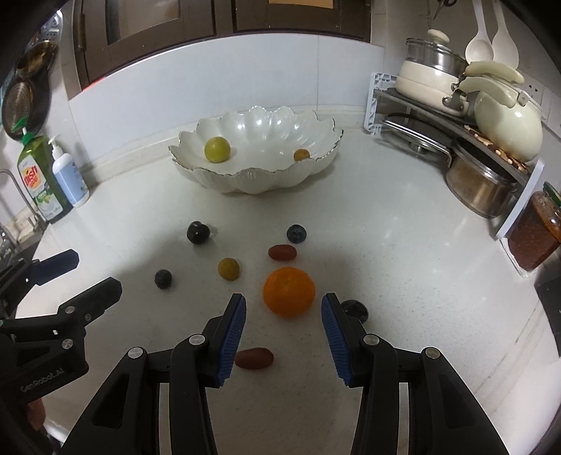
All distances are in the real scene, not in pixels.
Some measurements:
(1) How distant is the spot at pixel column 144, row 185 from the spot at pixel column 191, row 275?
Solution: 259mm.
(2) What's the 3D distance the spot at pixel column 281, row 68 to the spot at pixel column 242, row 117?
Solution: 144mm.
(3) Guess how far the spot at pixel column 196, row 401 is from the lens.
Solution: 45mm.
